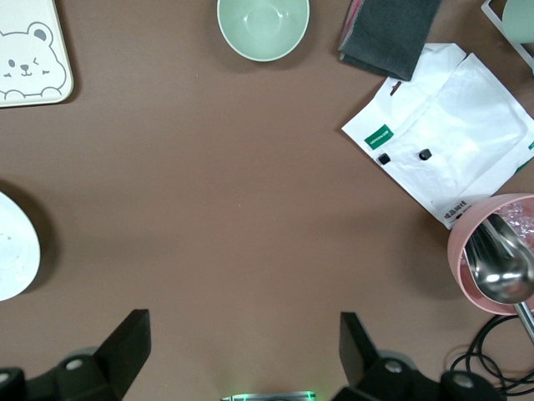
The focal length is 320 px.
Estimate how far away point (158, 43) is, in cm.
47.2
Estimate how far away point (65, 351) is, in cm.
62.6
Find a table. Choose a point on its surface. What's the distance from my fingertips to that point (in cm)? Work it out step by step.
Where the fingertips would meet: pixel (247, 319), depth ≈ 16.4 cm
Table: pixel (243, 352), depth ≈ 63.2 cm
Ahead = object depth - fingertip depth = 63.2 - 16.4 = 46.8 cm
Right of the fingertips ≈ -4.0 cm
Down from the fingertips ≈ 23.5 cm
Straight-line distance = √(ahead² + right² + down²) = √(46.8² + (-4.0)² + 23.5²) = 52.5 cm
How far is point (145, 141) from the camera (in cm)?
51.2
